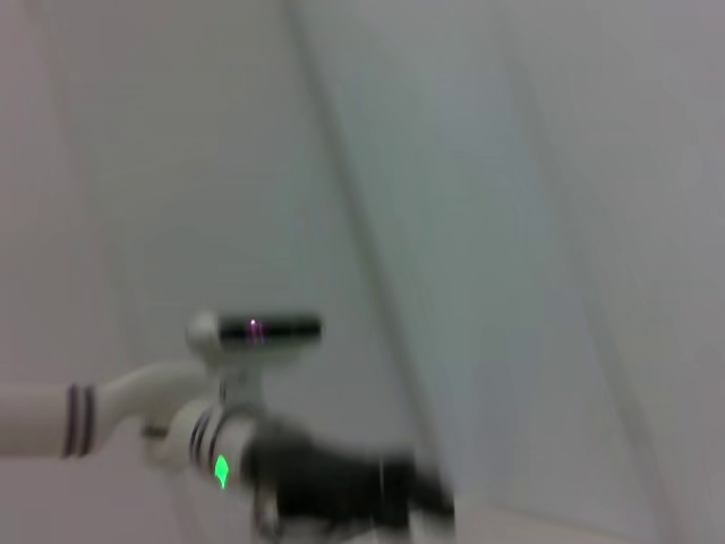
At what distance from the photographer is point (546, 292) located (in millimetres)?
705

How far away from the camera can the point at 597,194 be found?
63.1 cm

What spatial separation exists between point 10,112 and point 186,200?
228mm

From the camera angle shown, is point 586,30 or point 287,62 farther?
point 287,62

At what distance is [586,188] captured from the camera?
639mm

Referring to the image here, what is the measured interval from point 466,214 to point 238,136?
1.132ft

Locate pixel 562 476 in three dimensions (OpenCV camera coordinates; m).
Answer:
(0.206, 0.217, 0.742)

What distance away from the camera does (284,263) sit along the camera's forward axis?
3.052 feet

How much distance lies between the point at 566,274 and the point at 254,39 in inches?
21.46

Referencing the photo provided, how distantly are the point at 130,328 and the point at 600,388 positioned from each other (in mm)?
557

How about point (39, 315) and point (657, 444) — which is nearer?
point (657, 444)

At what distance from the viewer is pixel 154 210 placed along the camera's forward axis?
2.901ft

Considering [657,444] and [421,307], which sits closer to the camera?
[657,444]

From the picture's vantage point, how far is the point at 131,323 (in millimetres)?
860

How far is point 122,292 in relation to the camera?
861 millimetres

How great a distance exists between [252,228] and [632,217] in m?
0.501

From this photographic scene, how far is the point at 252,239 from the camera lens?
0.919 metres

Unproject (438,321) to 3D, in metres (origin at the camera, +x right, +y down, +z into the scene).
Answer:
(0.086, 0.059, 0.856)

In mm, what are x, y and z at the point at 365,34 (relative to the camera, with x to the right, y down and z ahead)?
(-6, -297, 856)

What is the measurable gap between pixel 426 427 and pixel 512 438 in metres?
0.160

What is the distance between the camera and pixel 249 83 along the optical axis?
0.938 m
